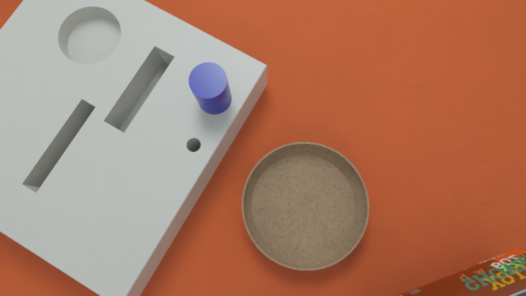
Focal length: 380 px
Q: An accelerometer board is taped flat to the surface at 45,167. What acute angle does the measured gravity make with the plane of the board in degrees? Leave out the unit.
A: 0
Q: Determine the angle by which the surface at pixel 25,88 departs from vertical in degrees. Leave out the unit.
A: 90
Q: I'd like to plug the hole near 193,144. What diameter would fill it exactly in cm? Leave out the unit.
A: 1.0
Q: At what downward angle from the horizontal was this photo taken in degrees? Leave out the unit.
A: 78
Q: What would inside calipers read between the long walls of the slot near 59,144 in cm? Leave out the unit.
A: 1.2
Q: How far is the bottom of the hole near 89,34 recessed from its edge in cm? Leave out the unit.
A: 1.3
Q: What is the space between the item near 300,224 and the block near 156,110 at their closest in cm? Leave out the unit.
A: 2.6
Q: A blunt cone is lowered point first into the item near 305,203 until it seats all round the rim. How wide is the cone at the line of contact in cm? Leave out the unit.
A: 8.5
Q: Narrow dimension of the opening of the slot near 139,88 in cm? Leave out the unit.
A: 1.7
